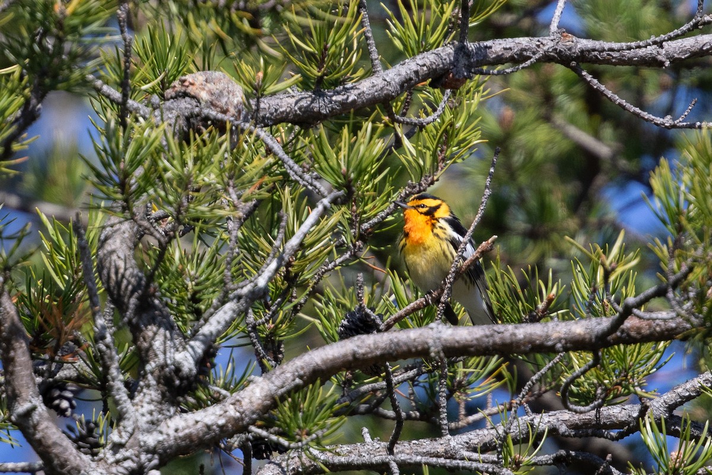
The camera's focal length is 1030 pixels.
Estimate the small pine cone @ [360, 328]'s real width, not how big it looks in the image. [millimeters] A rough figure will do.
Around 35 mm, I'd say.

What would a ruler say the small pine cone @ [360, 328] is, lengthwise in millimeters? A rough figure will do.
Approximately 53 mm.

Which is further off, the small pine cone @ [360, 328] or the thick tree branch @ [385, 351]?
The small pine cone, I'd say.

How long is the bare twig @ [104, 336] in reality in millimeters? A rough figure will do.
140 mm or so.

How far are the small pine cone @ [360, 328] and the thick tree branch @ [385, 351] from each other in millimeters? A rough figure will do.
They're about 113 mm apart.

